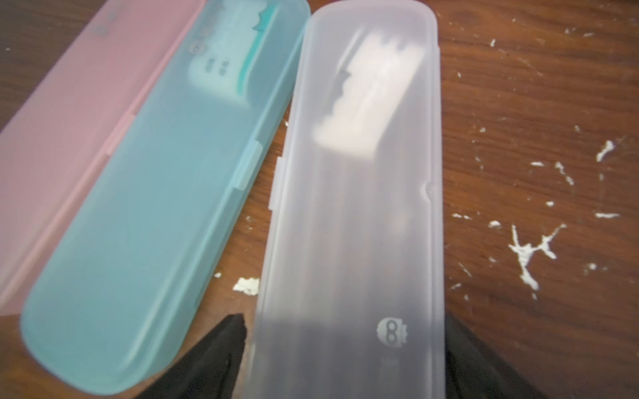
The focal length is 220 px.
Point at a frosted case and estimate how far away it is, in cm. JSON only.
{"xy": [349, 335], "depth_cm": 9.3}
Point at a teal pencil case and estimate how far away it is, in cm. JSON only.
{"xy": [114, 300], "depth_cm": 11.0}
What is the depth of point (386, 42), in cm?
13.2
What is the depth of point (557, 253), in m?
0.106
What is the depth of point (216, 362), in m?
0.072
